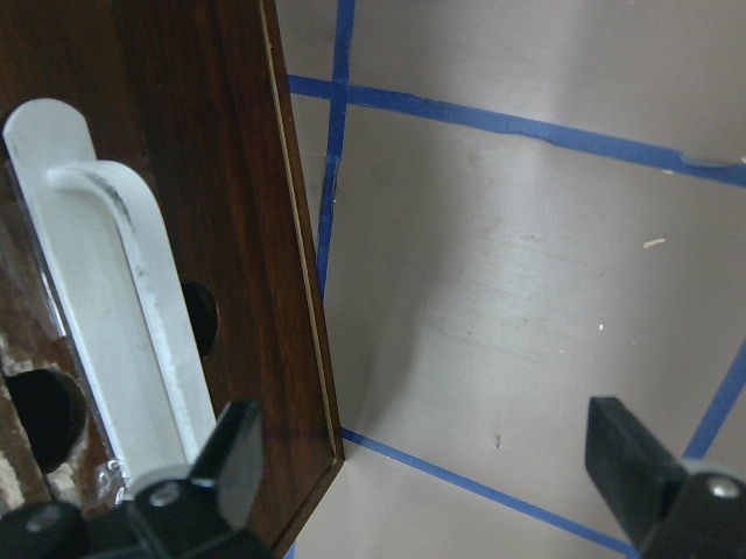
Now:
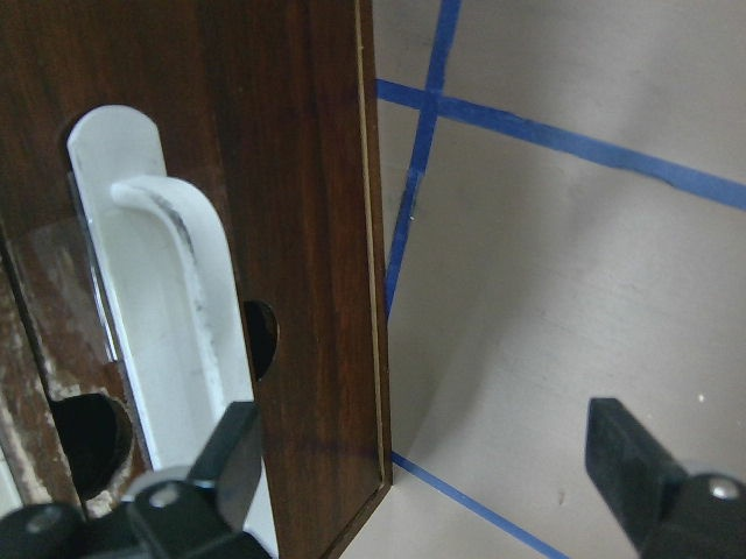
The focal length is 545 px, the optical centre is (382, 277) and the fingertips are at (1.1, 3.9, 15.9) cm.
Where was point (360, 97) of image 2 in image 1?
[274, 91]
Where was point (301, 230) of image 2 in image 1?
[230, 214]
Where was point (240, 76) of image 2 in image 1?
[158, 72]
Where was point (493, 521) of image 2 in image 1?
[440, 475]
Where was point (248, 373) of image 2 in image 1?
[194, 341]
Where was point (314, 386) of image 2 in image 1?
[258, 364]
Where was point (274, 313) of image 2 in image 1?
[212, 294]
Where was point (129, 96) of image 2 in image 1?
[56, 90]
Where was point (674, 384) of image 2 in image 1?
[577, 319]
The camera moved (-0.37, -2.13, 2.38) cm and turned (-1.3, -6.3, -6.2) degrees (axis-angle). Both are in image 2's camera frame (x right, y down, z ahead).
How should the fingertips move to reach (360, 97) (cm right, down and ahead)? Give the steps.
In image 1: (274, 91)
Lens distortion: small
With the camera's turn undone = (274, 91) rotated by (1.3, 6.3, 6.2) degrees = (356, 72)
Disparity in y = 72 - 97 = -25 px
Pixels from centre = 72 - 277 = -205 px
Depth = (focal length * move down - pixels from centre * move ahead) / disparity = (545 * (-2.13) - (-205) * 2.38) / (-25) = (-1160.85 - (-487.9)) / (-25) = -672.95 / (-25) = 26.9 cm
Right of the camera = (x - centre x) * depth / focal length = (360 - 382) * 26.9 / 545 = -1.1 cm
Down from the camera = (y - centre y) * depth / focal length = (97 - 277) * 26.9 / 545 = -8.9 cm
Offset = (right, down, depth) - fingertips = (-1.1, -8.9, 26.9) - (1.1, 3.9, 15.9) = (-2.2, -12.8, 11.0) cm
If I closed now, would that point be between the fingertips? no
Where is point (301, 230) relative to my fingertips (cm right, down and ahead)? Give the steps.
In image 1: (230, 214)
Lens distortion: small
With the camera's turn undone = (230, 214) rotated by (1.3, 6.3, 6.2) degrees = (301, 191)
Disparity in y = 191 - 230 = -39 px
Pixels from centre = 191 - 277 = -86 px
Depth = (focal length * move down - pixels from centre * move ahead) / disparity = (545 * (-2.13) - (-86) * 2.38) / (-39) = (-1160.85 - (-204.68)) / (-39) = -956.17 / (-39) = 24.5 cm
Right of the camera = (x - centre x) * depth / focal length = (301 - 382) * 24.5 / 545 = -3.6 cm
Down from the camera = (y - centre y) * depth / focal length = (230 - 277) * 24.5 / 545 = -2.1 cm
Offset = (right, down, depth) - fingertips = (-3.6, -2.1, 24.5) - (1.1, 3.9, 15.9) = (-4.7, -6.0, 8.6) cm
If I closed now, would that point be between the fingertips? no
